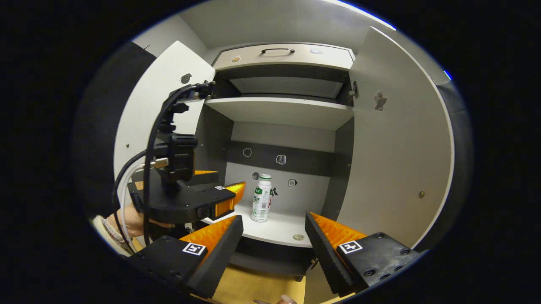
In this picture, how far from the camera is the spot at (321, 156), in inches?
Roughly 21.1 in.

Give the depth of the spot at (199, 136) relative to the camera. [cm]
Roughly 41.4 cm.

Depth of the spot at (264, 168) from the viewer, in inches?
Roughly 22.8 in.

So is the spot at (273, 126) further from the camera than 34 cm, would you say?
Yep.

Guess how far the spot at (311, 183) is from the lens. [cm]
Roughly 53.7 cm.

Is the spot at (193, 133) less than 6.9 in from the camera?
Nope.

